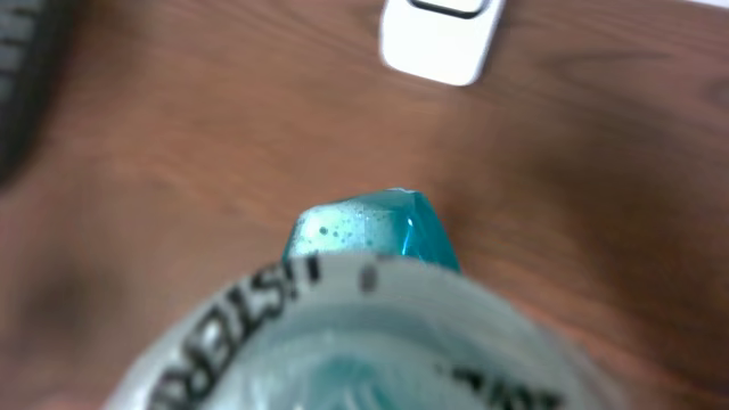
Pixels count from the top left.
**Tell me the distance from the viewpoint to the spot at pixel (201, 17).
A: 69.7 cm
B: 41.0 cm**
B

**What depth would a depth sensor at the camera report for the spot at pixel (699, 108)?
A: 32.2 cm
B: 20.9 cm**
A

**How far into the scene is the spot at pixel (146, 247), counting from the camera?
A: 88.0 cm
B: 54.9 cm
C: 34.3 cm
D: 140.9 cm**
C

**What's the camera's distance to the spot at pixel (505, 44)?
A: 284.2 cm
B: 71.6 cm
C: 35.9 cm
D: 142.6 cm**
C

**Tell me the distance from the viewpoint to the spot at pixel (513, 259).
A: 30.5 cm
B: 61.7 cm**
A

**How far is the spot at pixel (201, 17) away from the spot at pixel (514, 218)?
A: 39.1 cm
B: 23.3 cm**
A

